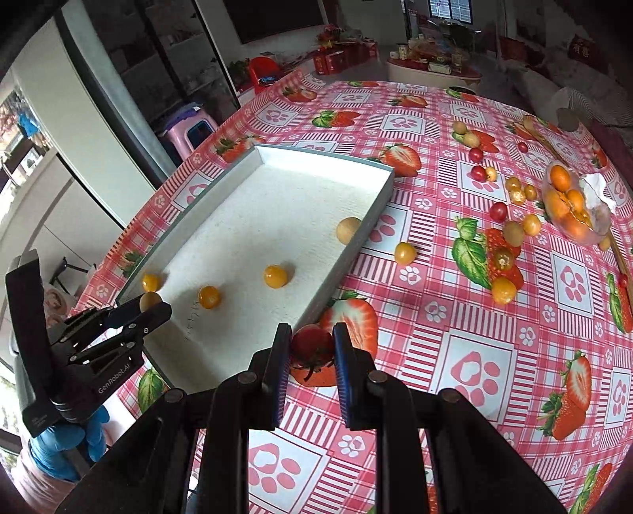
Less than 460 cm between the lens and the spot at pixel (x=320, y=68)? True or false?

True

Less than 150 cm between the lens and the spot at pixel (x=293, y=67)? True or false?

False

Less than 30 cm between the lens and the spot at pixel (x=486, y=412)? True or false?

True

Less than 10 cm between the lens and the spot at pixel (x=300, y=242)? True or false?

False

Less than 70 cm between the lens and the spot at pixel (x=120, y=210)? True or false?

False

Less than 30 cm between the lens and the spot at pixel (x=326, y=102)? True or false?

False

